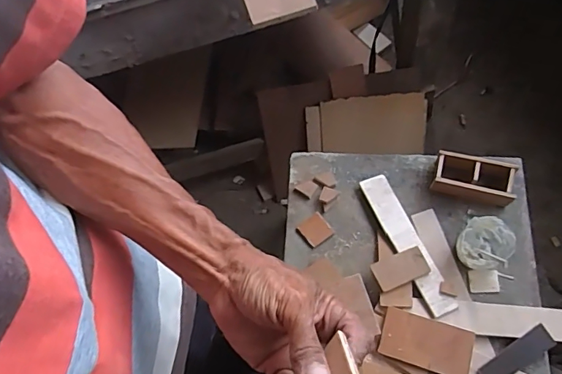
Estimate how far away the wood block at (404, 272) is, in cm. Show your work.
Opposite edges: (375, 279), (424, 257)
Real size ≈ 7.3 cm
Size in pixels = √((424 - 375)² + (279 - 257)²) = 54 px
Focal length ≈ 460 px
Depth = focal length · real size / size in pixels = 460 · 7.3 / 54 = 62.2 cm
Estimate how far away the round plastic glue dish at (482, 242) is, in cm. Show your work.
Opposite edges: (455, 243), (516, 243)
Real size ≈ 8.1 cm
Size in pixels = 516 - 455 = 61 px
Depth = focal length · real size / size in pixels = 460 · 8.1 / 61 = 61.1 cm
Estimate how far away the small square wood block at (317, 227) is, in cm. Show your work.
Opposite edges: (305, 219), (324, 242)
Real size ≈ 4.3 cm
Size in pixels = √((324 - 305)² + (242 - 219)²) = 30 px
Depth = focal length · real size / size in pixels = 460 · 4.3 / 30 = 65.9 cm
